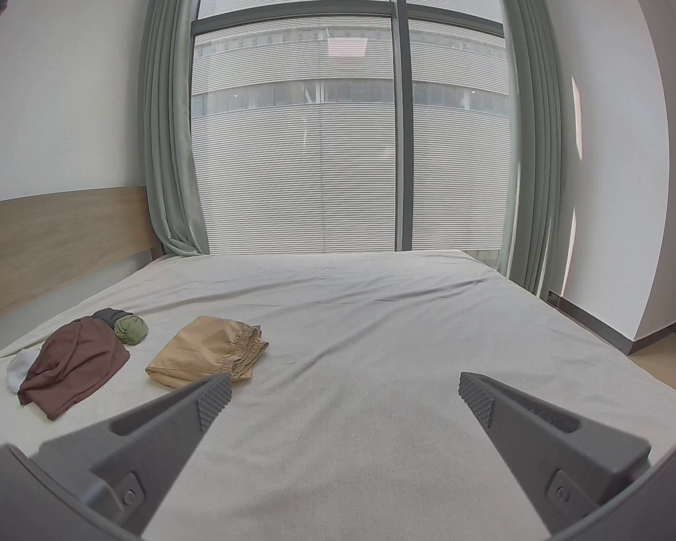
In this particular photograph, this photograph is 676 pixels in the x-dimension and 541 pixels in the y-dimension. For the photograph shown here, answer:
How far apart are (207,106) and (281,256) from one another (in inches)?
45.09

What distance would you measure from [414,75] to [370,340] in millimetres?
1529

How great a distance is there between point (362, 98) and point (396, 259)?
1.034 meters

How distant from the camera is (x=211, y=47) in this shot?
1176mm

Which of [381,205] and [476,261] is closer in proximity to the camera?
[476,261]

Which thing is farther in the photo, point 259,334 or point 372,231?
point 372,231

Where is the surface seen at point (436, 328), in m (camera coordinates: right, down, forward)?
(0.281, 0.168, 0.664)

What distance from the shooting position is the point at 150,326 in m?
0.673

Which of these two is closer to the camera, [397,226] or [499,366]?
[499,366]

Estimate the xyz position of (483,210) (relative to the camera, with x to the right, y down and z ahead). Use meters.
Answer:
(0.943, -0.376, 1.413)

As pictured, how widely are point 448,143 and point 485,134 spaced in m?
0.278

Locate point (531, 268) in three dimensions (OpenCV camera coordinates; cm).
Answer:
(132.9, 0.6, 140.7)

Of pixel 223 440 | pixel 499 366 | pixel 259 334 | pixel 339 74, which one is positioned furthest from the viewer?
pixel 339 74

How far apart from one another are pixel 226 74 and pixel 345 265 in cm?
148.2

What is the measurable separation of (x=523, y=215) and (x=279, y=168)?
1599 mm

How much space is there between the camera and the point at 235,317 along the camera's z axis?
2.455 ft

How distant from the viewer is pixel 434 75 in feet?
3.892

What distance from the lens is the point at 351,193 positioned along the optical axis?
1.512 meters

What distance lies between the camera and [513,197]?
1306 millimetres

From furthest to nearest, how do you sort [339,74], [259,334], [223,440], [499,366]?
[339,74] → [259,334] → [499,366] → [223,440]

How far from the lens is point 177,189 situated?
131.2 cm

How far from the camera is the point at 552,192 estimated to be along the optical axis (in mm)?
1219

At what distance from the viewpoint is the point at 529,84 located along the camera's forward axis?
1.035 m
